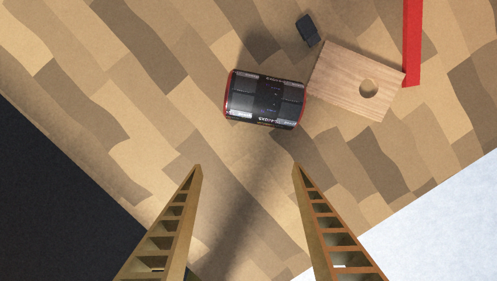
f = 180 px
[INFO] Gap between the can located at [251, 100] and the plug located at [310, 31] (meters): 0.065
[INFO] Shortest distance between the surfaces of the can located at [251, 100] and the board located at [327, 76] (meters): 0.015
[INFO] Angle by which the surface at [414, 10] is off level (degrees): 0
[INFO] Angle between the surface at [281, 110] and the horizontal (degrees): 15
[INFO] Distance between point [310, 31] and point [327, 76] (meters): 0.076
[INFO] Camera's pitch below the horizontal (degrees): 78
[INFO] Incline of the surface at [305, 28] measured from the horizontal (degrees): 2
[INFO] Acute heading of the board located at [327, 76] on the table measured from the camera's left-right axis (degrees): 20
